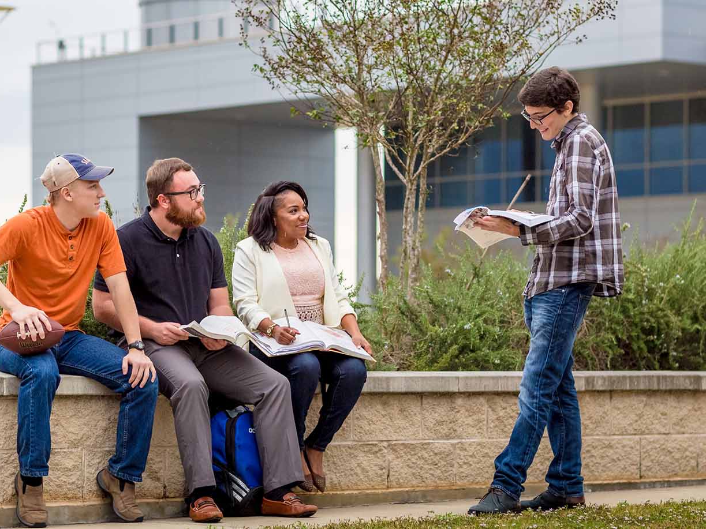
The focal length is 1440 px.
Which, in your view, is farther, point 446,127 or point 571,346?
point 446,127

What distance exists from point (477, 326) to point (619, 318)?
945 mm

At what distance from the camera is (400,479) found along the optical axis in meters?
7.55

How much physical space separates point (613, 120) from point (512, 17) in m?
27.2

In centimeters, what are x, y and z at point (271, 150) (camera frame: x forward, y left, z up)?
(4354, 246, 345)

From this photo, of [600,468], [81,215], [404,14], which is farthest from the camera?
[404,14]

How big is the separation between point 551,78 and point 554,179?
1.49ft

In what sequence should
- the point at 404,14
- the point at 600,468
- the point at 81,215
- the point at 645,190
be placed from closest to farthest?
the point at 81,215 < the point at 600,468 < the point at 404,14 < the point at 645,190

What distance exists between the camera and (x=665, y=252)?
9780mm

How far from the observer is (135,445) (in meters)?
6.43

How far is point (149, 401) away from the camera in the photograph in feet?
21.0

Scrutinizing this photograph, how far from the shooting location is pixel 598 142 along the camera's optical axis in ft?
21.2

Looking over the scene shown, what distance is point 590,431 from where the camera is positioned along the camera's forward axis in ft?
26.8

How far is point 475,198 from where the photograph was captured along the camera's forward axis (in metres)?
39.4

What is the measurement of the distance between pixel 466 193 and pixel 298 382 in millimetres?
32938

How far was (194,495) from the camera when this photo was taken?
6.44 metres

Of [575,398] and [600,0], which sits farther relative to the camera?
[600,0]

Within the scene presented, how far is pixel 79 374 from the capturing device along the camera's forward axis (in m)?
6.56

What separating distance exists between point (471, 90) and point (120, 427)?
4452 mm

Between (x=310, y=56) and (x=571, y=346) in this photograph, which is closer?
(x=571, y=346)

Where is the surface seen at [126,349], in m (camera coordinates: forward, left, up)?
(6.69, 1.06, -0.40)

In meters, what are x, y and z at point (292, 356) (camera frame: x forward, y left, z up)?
(6.88, 0.29, -0.44)

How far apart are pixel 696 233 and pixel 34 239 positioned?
538 centimetres
